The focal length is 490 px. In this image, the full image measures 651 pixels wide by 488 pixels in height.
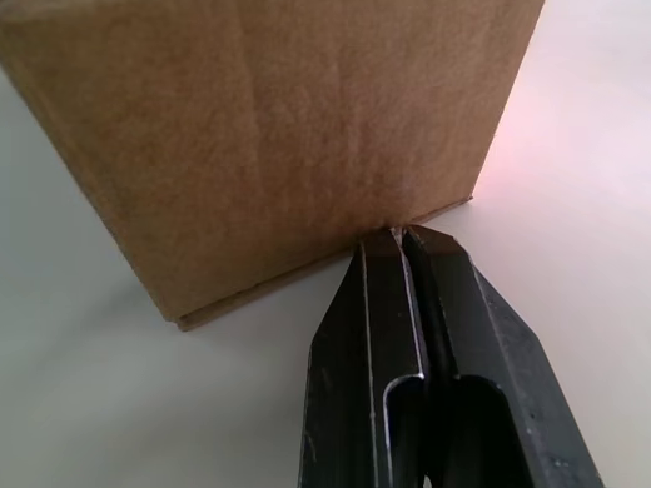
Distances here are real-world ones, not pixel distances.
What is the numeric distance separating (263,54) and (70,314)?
0.068m

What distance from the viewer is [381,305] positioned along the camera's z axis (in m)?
0.072

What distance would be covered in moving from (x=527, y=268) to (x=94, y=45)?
0.084 meters

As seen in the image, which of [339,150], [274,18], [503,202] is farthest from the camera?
[503,202]

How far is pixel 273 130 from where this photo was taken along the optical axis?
6.4cm

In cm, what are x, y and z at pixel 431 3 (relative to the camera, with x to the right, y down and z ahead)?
(1.3, -3.0, 6.0)

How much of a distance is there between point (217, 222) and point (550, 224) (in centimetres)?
7.1

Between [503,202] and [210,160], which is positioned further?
[503,202]

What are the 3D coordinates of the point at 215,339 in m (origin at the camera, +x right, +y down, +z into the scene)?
(-0.020, 0.018, 0.093)

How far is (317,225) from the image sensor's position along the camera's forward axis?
8.5 centimetres

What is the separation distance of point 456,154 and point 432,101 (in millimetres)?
17

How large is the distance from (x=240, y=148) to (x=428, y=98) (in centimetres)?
3.0

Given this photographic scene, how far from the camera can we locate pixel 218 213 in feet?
0.235

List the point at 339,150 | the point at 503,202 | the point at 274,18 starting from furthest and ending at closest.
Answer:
the point at 503,202
the point at 339,150
the point at 274,18

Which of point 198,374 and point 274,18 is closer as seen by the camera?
point 274,18

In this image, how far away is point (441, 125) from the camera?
8.0 cm

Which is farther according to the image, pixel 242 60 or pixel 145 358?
pixel 145 358

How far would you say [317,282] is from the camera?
0.316 feet

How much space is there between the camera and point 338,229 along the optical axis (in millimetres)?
90

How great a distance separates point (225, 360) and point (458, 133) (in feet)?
0.189

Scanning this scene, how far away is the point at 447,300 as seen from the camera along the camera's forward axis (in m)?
0.070

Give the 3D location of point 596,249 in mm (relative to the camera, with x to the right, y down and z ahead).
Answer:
(56, 1, 100)

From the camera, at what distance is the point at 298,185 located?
0.245 feet
